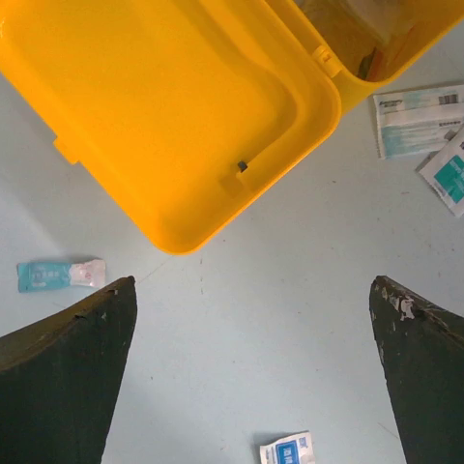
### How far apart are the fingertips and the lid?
Around 0.191 m, I'd say.

